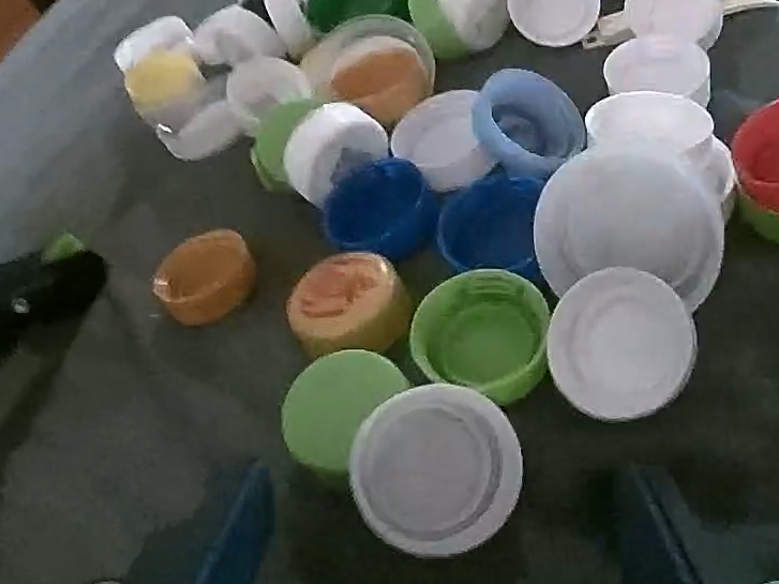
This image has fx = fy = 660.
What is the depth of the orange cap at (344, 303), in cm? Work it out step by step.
Physical span ≈ 3.2 cm
Edges: (285, 309), (412, 297)
Apparent span = √((412 − 285)² + (309 − 297)²) = 128 px
Distance = focal length × physical span ÷ apparent span = 660 × 3.2 ÷ 128 = 16.5 cm
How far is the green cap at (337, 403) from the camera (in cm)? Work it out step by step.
Physical span ≈ 2.9 cm
Edges: (297, 462), (373, 351)
Apparent span = √((373 − 297)² + (462 − 351)²) = 135 px
Distance = focal length × physical span ÷ apparent span = 660 × 2.9 ÷ 135 = 14.2 cm
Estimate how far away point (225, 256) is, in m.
0.186
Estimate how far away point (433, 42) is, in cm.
20.5
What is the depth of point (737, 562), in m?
0.080
